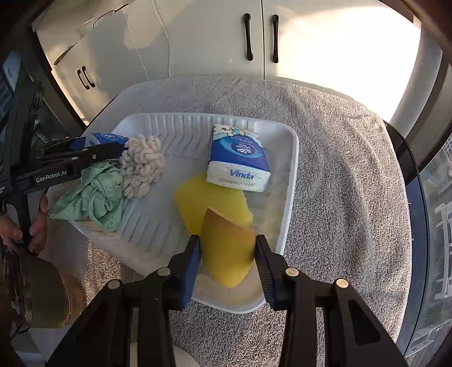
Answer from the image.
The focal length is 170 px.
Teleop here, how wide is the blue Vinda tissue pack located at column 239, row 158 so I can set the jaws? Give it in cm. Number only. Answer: 5.1
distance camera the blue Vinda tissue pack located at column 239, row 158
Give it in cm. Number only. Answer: 14.1
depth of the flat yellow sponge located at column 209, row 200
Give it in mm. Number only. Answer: 150
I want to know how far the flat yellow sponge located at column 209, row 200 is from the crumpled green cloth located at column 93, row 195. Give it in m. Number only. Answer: 0.127
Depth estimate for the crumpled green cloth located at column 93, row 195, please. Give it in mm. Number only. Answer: 145
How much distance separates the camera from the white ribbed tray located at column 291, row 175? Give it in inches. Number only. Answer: 6.0
